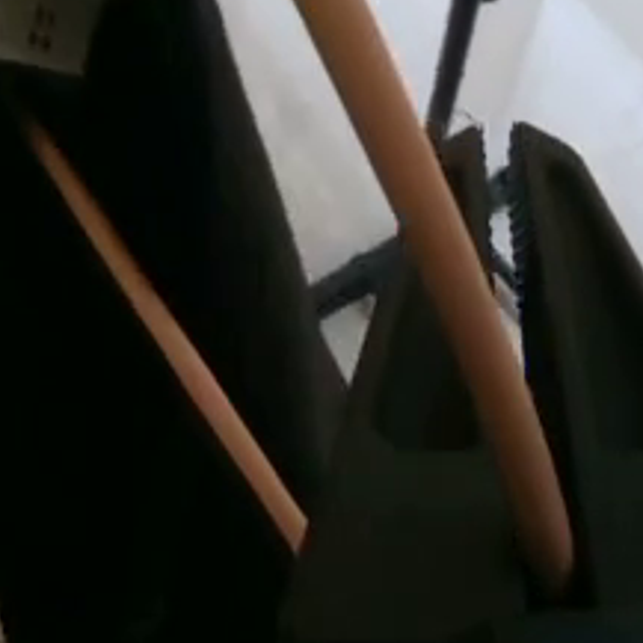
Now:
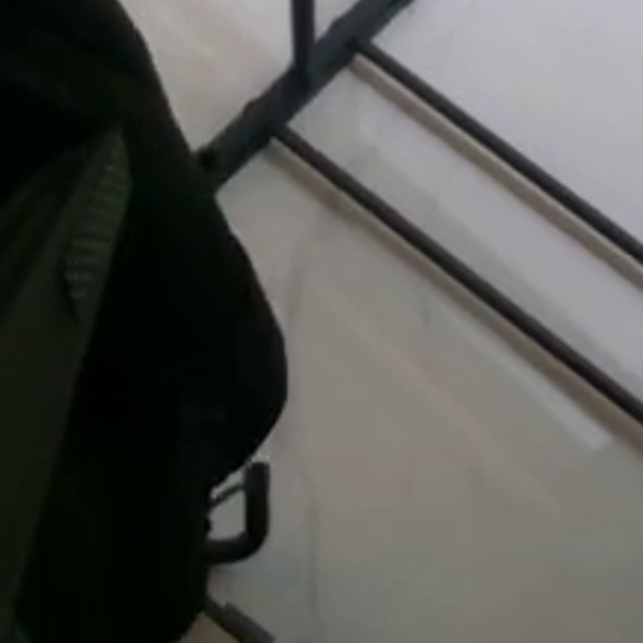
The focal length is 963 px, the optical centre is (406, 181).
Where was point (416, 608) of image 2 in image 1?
out of view
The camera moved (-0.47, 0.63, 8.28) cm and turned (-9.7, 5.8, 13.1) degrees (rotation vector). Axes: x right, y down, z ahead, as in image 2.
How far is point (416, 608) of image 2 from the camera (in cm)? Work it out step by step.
In image 1: out of view, so can't triangulate
Estimated depth ≈ 78.9 cm
